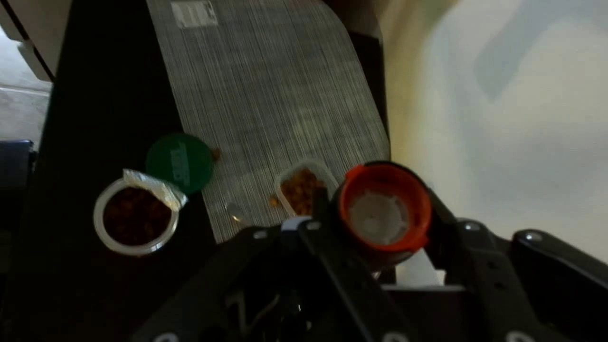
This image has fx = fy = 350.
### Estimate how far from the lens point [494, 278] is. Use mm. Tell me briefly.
Point [494, 278] lies at roughly 91 millimeters from the camera.

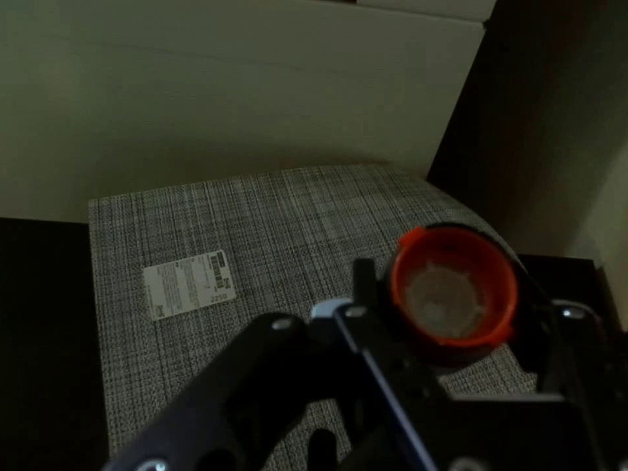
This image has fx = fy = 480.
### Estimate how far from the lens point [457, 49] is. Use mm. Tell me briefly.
Point [457, 49] lies at roughly 414 millimeters from the camera.

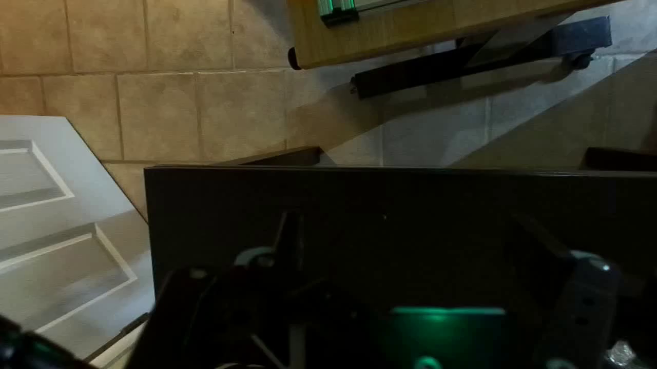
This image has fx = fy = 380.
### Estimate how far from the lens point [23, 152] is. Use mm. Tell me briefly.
Point [23, 152] lies at roughly 1156 millimeters from the camera.

